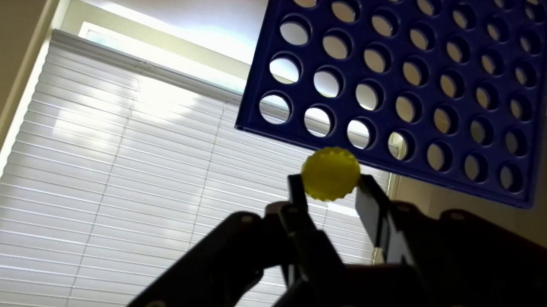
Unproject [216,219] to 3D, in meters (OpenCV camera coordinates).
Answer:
(-0.140, 0.150, 0.737)

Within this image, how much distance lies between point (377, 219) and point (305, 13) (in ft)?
0.579

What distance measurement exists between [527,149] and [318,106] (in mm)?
188

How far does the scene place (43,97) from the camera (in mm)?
641

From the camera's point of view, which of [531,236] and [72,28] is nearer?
[72,28]

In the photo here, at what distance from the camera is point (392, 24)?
0.268 meters

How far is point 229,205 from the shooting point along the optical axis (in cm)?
74.9

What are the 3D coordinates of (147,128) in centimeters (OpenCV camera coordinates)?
(-28.7, -6.1, 70.2)

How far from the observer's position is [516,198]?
0.261 m

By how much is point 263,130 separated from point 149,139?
1.790 ft

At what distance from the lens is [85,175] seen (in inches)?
25.78

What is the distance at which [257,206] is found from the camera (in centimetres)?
77.2

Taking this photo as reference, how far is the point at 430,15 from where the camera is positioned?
0.888ft

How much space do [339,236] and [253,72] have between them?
68.5 centimetres

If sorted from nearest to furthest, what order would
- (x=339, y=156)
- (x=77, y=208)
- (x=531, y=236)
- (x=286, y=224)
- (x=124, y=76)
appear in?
(x=286, y=224)
(x=339, y=156)
(x=77, y=208)
(x=124, y=76)
(x=531, y=236)

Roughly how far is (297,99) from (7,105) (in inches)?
23.14

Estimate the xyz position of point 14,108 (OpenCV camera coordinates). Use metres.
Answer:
(-0.483, -0.088, 0.581)

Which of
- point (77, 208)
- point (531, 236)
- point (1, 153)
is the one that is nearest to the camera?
point (1, 153)

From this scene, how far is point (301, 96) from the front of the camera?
0.237m

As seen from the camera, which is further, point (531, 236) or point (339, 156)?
point (531, 236)

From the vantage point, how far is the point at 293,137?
9.20 inches

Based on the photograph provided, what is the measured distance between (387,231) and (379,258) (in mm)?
800
